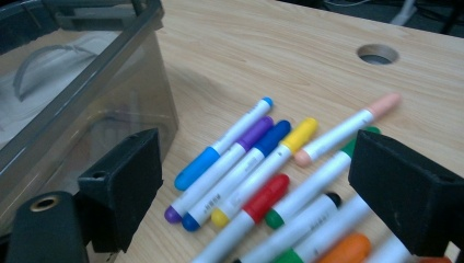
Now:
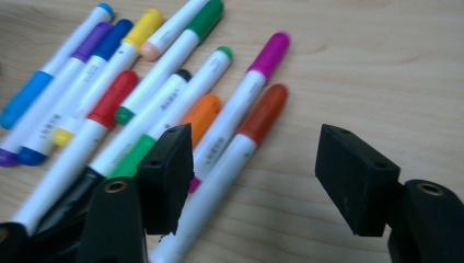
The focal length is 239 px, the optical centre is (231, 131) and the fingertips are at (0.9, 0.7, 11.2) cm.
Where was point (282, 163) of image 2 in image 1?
out of view
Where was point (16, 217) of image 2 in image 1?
out of view
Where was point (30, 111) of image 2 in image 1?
[199, 182]
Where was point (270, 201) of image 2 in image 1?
out of view
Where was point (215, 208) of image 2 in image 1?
out of view
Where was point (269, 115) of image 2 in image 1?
out of view
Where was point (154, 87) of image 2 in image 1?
[305, 200]
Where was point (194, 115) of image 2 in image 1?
[343, 251]
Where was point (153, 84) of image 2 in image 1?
[304, 198]
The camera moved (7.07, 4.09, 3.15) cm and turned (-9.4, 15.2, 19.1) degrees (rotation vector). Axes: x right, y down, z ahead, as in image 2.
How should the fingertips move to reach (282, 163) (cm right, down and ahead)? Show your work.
In image 1: out of view, so can't triangulate
Estimated depth ~ 14.7 cm
Right of the camera = (x - centre x) * depth / focal length = (282 - 231) * 14.7 / 239 = 3.1 cm
Down from the camera = (y - centre y) * depth / focal length = (163 - 131) * 14.7 / 239 = 2.0 cm
Offset = (right, down, depth) - fingertips = (3.1, 2.0, 14.7) - (0.9, 0.7, 11.2) = (2.2, 1.3, 3.5) cm
Between the fingers? no
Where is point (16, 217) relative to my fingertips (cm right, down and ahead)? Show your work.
In image 1: out of view, so can't triangulate
Estimated depth ~ 13.1 cm
Right of the camera = (x - centre x) * depth / focal length = (16 - 231) * 13.1 / 239 = -11.8 cm
Down from the camera = (y - centre y) * depth / focal length = (217 - 131) * 13.1 / 239 = 4.7 cm
Offset = (right, down, depth) - fingertips = (-11.8, 4.7, 13.1) - (0.9, 0.7, 11.2) = (-12.7, 4.0, 1.9) cm
Between the fingers? no
